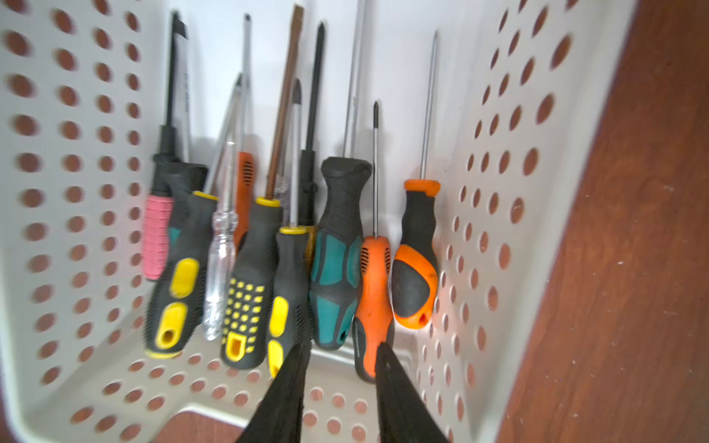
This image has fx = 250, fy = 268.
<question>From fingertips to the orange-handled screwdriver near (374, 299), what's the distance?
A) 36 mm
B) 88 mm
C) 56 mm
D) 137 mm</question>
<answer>C)</answer>
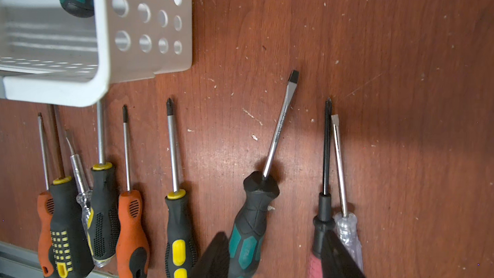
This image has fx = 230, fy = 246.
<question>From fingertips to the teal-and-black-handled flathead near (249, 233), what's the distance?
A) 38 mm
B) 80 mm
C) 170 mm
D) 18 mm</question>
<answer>B)</answer>
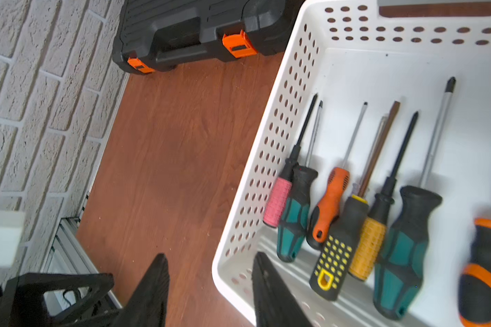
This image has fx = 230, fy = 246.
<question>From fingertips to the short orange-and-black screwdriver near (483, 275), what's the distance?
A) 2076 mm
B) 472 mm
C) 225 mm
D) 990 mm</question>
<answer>C)</answer>
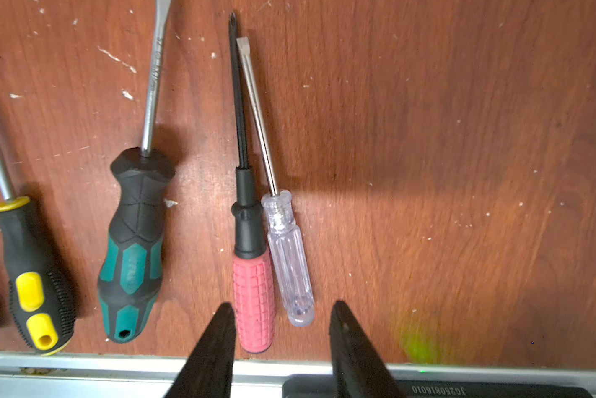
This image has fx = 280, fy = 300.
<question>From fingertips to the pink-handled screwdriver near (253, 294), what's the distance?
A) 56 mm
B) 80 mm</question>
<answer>A)</answer>
